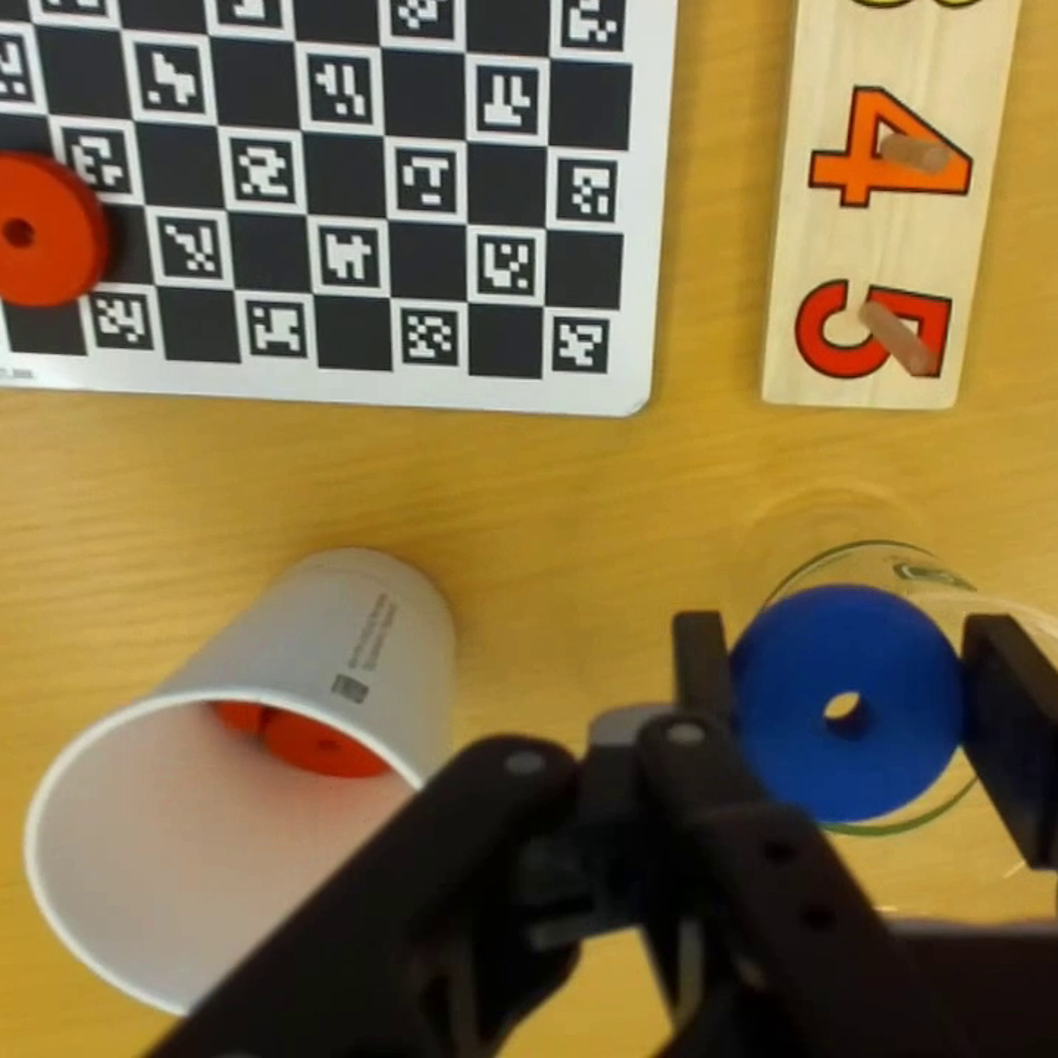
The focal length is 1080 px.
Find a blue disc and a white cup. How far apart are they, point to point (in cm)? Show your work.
Blue disc: at (841, 641), depth: about 16.2 cm
White cup: at (187, 835), depth: about 26.8 cm
Offset in the image plane: about 15.5 cm
Depth offset = 26.8 - 16.2 = 10.6 cm
Straight-line distance = sqrt(offset in the image plane^2 + depth offset^2) = sqrt(15.5^2 + 10.6^2) = 18.8 cm
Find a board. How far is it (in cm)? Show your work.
Location: (900, 60)
Edge pixels: (780, 190), (986, 210)
Size in pixels = sqrt((986 - 780)^2 + (210 - 190)^2) = 207 px
Physical size: about 5.4 cm
Depth = focal length * physical size / size in pixels = 1080 * 5.4 / 207 = 28.2 cm
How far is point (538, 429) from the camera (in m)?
0.306
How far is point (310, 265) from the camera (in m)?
0.278
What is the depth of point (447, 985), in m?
0.095
